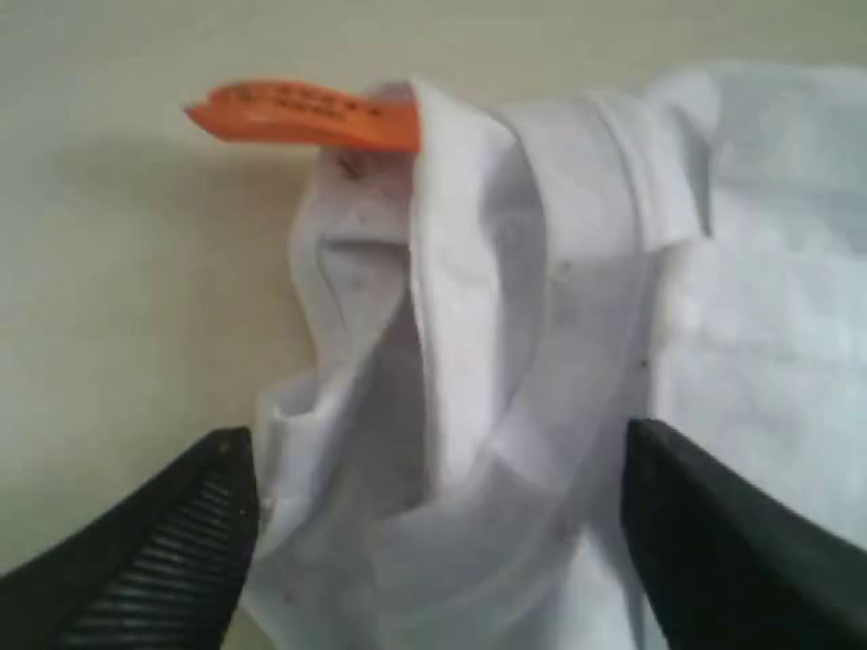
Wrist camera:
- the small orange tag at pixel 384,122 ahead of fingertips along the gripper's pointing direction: 38 mm
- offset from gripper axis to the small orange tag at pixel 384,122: left: 11 mm and up: 57 mm
